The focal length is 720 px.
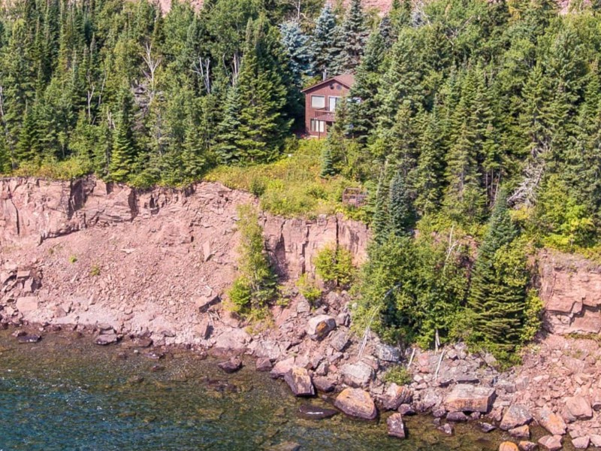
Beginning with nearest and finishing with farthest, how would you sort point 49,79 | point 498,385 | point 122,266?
point 498,385 < point 122,266 < point 49,79

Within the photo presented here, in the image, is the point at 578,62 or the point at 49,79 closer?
the point at 578,62

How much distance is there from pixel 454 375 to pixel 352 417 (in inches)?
298

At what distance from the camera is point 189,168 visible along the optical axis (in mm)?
61812

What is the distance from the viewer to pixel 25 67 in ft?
238

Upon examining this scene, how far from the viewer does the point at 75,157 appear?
6619 centimetres

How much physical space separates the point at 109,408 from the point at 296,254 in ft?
62.4

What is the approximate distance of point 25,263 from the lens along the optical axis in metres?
61.8

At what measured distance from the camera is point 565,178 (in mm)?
49844

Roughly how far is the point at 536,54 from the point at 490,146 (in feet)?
31.8

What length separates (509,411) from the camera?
148 ft

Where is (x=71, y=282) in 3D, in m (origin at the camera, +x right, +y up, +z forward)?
(-19.08, -4.73, 60.44)

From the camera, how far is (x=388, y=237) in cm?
5103

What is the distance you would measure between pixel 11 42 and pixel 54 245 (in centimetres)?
2547

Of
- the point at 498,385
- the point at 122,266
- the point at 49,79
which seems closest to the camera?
the point at 498,385

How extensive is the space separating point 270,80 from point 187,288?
21.4m

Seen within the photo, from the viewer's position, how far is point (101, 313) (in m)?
58.0

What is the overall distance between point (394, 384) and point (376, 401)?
5.31 ft

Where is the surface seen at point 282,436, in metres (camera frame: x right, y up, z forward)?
(-1.10, -12.55, 43.16)

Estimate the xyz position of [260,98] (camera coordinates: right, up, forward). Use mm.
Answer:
(-3598, 11332, 64875)

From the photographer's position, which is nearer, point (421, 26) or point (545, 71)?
point (545, 71)

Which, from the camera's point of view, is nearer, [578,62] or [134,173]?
[578,62]

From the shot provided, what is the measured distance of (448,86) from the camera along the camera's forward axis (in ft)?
190
